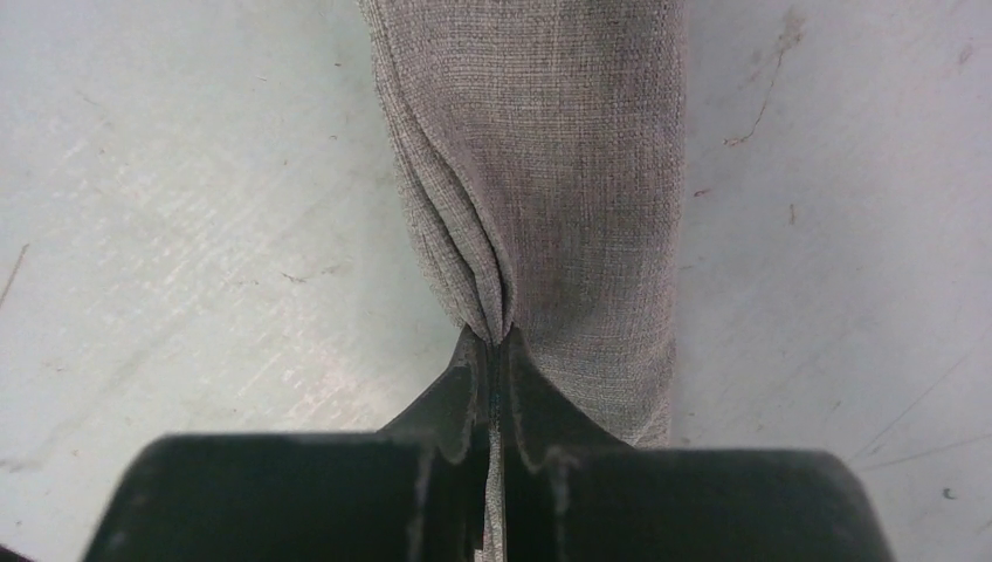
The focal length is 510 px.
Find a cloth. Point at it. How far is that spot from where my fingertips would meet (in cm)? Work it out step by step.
Where the fingertips would meet: pixel (494, 338), depth ≈ 14.9 cm
Cloth: pixel (531, 87), depth ≈ 13.1 cm
Ahead = object depth - fingertip depth = 13.1 - 14.9 = -1.8 cm
Right of the fingertips ≈ 1.0 cm
Down from the fingertips ≈ -6.7 cm
Straight-line distance = √(ahead² + right² + down²) = √((-1.8)² + 1.0² + (-6.7)²) = 7.0 cm
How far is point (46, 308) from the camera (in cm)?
12.4
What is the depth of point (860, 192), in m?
0.174
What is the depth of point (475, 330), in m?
0.135
